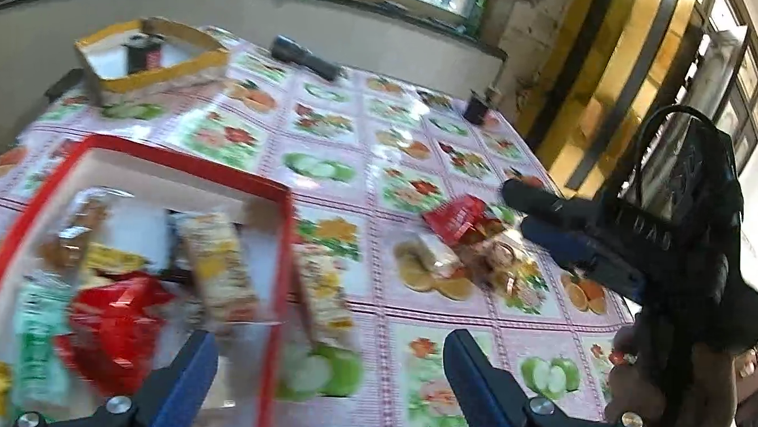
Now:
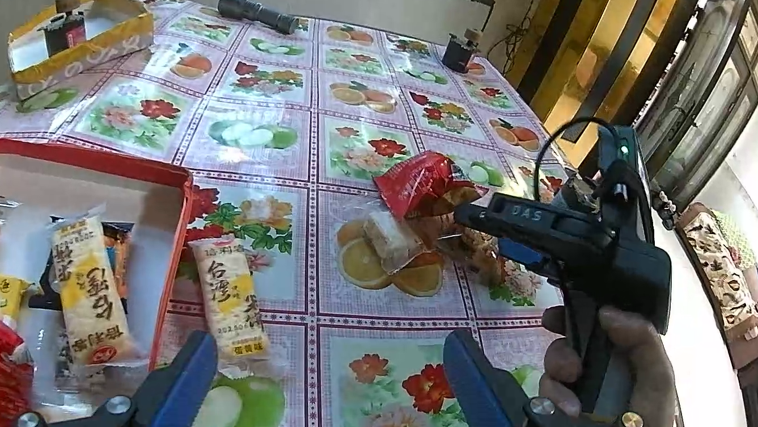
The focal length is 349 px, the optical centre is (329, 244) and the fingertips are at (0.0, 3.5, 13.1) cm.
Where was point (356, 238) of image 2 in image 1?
[408, 254]
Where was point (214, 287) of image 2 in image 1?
[309, 278]
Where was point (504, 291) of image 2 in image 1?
[517, 301]
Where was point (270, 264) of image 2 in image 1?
[345, 269]
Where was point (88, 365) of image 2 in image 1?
[228, 323]
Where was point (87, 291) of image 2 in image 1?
[225, 266]
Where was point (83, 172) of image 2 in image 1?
[188, 177]
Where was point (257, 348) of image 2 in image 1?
[346, 325]
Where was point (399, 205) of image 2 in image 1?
[446, 233]
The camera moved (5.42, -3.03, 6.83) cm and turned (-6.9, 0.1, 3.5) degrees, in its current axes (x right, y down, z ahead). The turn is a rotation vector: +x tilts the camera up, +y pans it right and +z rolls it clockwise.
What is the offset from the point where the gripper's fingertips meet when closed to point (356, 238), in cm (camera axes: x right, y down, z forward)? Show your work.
In image 1: (408, 254)
Lens distortion: small
Without the rotation = (408, 254) rotated by (6.9, -0.1, -3.5) degrees = (407, 207)
Shift in x = 407 − 356 = 51 px
Pixels from centre = 407 − 329 = 78 px
Depth = (focal length × move right − pixels from centre × move ahead) / shift = (349 × 5.42 − 78 × 6.83) / 51 = (1891.58 − 532.74) / 51 = 1358.84 / 51 = 26.6 cm
Right of the camera = (x − centre x) × depth / focal length = (356 − 329) × 26.6 / 349 = 2.1 cm
Down from the camera = (y − centre y) × depth / focal length = (238 − 244) × 26.6 / 349 = -0.5 cm
From the fingertips = (right, down, depth) − fingertips = (2.1, -0.5, 26.6) − (0.0, 3.5, 13.1) = (2.1, -4.0, 13.5) cm
Would the fingertips close on that exact spot? no
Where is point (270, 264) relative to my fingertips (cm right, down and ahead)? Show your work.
In image 1: (345, 269)
Lens distortion: small
Without the rotation = (345, 269) rotated by (6.9, -0.1, -3.5) degrees = (345, 226)
Shift in x = 345 − 270 = 75 px
Pixels from centre = 345 − 329 = 16 px
Depth = (focal length × move right − pixels from centre × move ahead) / shift = (349 × 5.42 − 16 × 6.83) / 75 = (1891.58 − 109.28) / 75 = 1782.3 / 75 = 23.8 cm
Right of the camera = (x − centre x) × depth / focal length = (270 − 329) × 23.8 / 349 = -4.0 cm
Down from the camera = (y − centre y) × depth / focal length = (264 − 244) × 23.8 / 349 = 1.4 cm
From the fingertips = (right, down, depth) − fingertips = (-4.0, 1.4, 23.8) − (0.0, 3.5, 13.1) = (-4.0, -2.1, 10.7) cm
Would the fingertips close on that exact spot? no
